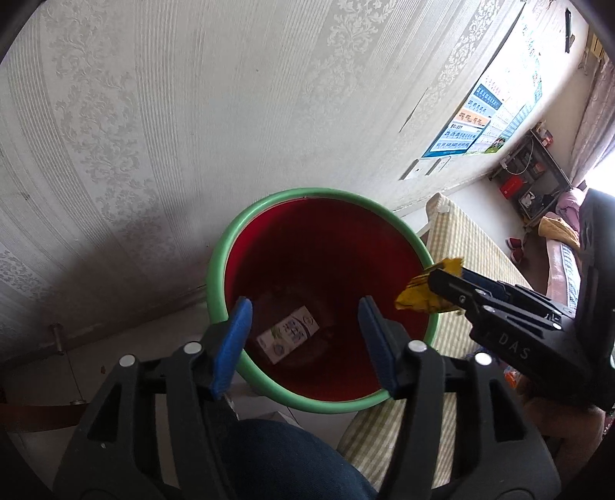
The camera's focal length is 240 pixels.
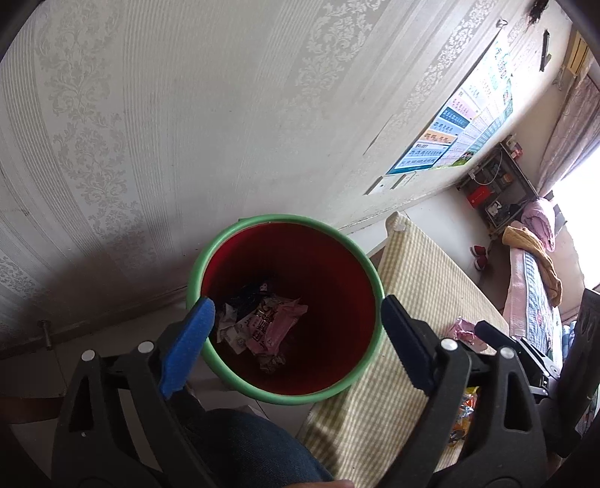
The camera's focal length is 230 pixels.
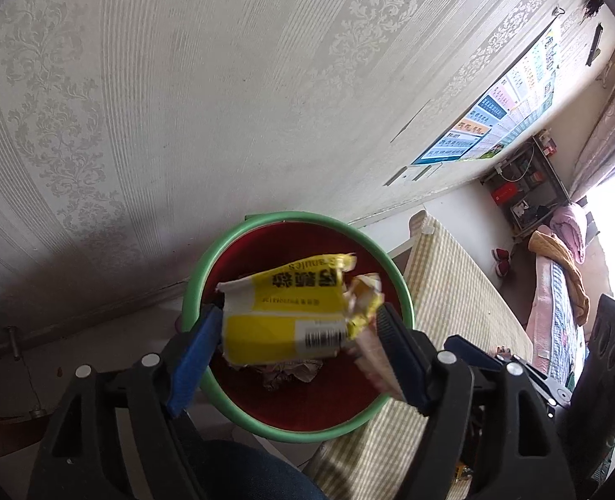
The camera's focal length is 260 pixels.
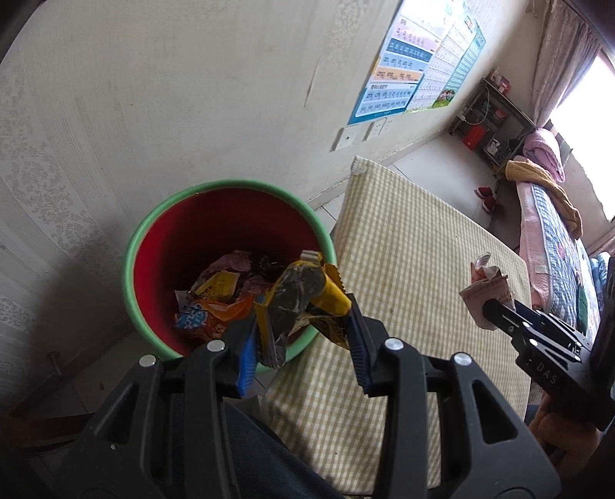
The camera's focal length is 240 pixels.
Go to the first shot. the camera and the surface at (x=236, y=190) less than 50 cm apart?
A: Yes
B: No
A
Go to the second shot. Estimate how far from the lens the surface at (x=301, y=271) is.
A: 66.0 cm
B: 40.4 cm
B
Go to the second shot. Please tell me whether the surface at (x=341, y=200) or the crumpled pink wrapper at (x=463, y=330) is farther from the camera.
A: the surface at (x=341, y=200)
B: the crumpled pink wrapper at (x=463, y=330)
A
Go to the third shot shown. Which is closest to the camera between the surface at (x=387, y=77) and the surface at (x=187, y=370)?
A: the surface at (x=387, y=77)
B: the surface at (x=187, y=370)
B
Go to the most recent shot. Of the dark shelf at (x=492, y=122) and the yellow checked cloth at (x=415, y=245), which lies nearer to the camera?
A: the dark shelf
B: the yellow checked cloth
B
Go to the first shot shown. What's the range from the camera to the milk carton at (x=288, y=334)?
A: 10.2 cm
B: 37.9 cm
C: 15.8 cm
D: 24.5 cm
B
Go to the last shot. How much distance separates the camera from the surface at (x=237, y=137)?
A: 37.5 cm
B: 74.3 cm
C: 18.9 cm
A
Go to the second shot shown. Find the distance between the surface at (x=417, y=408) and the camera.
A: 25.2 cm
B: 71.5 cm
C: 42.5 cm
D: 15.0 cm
A
